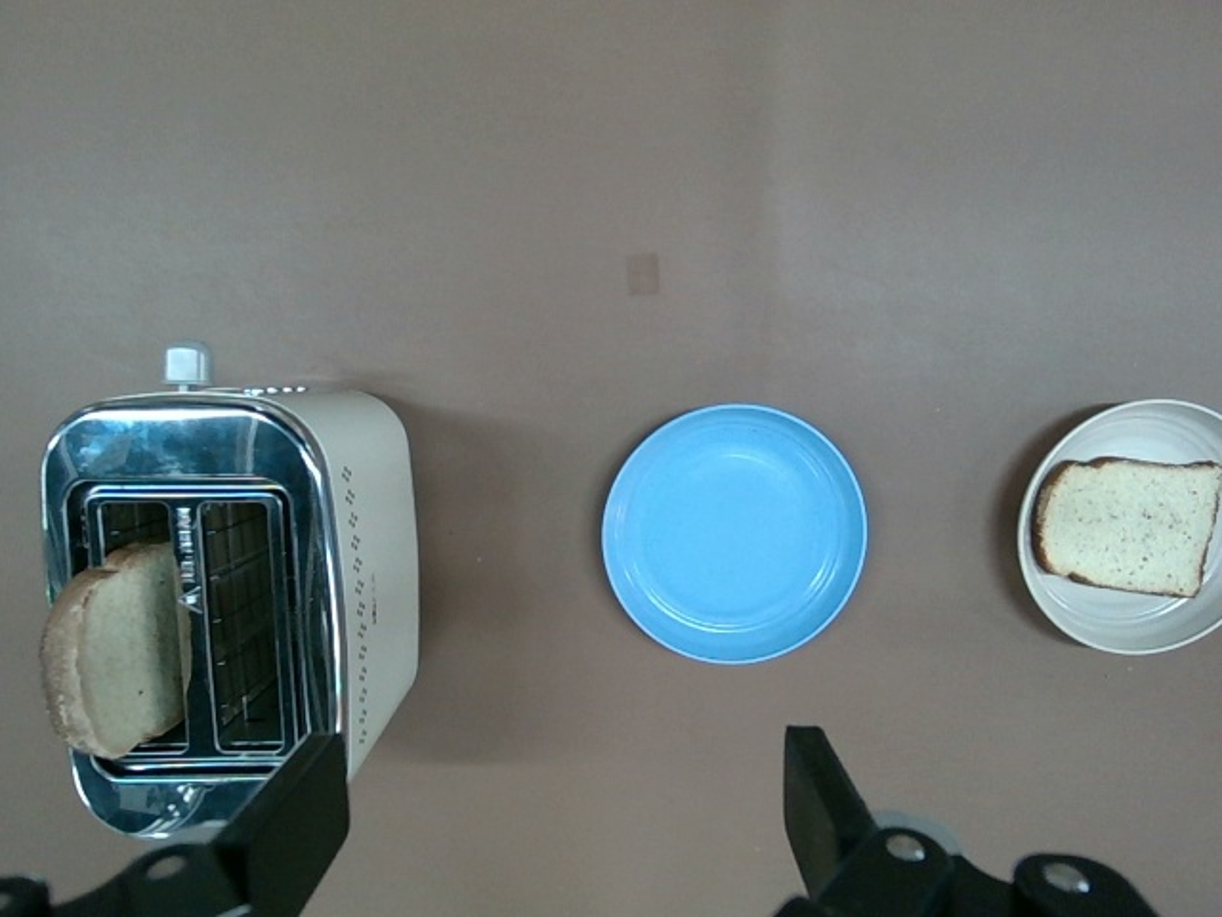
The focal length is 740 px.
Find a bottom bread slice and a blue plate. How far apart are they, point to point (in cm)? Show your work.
Bottom bread slice: pixel (1121, 524), depth ≈ 56.1 cm
Blue plate: pixel (736, 507), depth ≈ 56.5 cm
Offset across the image ≈ 29.6 cm
Depth offset = 56.5 - 56.1 = 0.4 cm
Distance = √(offset across the image² + depth offset²) = √(29.6² + 0.4²) = 29.6 cm
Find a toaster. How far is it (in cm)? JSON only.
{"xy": [277, 486], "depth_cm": 38.2}
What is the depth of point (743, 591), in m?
0.572
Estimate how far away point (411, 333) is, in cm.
55.0
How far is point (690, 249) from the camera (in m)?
0.547
